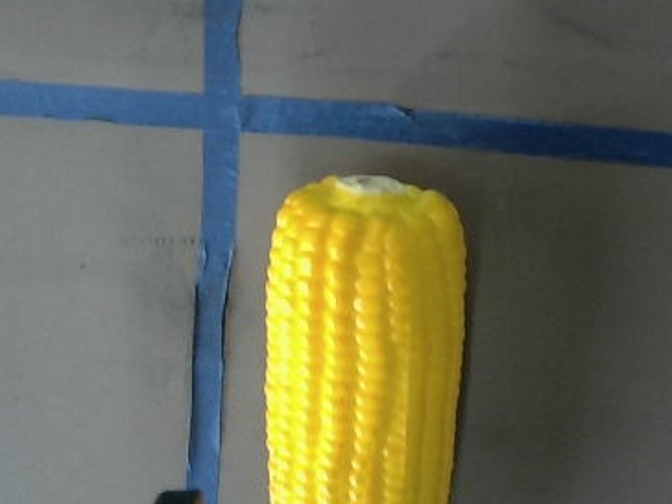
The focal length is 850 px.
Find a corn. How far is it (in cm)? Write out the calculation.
Location: (364, 296)
Edges: (268, 408), (455, 408)
Size in pixels = 455 - 268 = 187 px
Actual size ≈ 4.9 cm
Depth = focal length · actual size / size in pixels = 850 · 4.9 / 187 = 22.3 cm
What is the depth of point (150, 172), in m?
0.240
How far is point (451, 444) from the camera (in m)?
0.232
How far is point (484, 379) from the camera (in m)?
0.254
